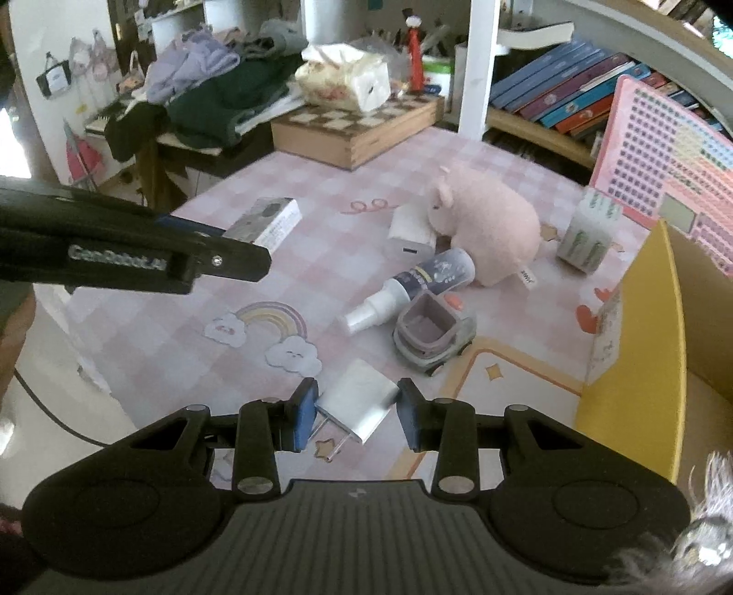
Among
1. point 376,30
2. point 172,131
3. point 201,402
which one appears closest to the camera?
point 201,402

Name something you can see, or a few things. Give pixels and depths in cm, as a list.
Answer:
- grey toy car (435, 332): 22.1 cm
- pink plush pig (486, 220): 25.0 cm
- yellow cardboard container (642, 334): 15.4 cm
- white plug charger (358, 401): 12.5 cm
- white power adapter (410, 234): 29.5 cm
- spray bottle (412, 286): 24.7 cm

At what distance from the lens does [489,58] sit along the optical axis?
0.389 metres

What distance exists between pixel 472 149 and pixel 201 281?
43.0 cm

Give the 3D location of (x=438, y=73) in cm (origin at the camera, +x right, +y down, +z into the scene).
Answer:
(15.5, -42.5, 51.3)

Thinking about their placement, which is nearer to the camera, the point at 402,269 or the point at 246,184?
the point at 402,269

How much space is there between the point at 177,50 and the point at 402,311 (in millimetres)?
681

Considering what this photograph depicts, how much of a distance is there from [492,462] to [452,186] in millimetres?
208

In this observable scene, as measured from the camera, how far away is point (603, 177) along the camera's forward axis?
38.3cm

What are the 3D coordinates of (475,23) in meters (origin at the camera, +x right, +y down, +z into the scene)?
(0.181, -0.420, 0.357)

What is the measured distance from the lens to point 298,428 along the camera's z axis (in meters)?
0.097

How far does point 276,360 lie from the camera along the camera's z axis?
24.5cm

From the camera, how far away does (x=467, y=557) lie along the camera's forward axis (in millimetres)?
38

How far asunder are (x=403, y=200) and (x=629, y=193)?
357mm

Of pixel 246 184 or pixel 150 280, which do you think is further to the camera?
pixel 246 184

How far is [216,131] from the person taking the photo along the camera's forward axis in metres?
0.433

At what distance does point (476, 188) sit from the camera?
0.828ft

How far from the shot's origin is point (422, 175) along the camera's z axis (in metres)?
0.413
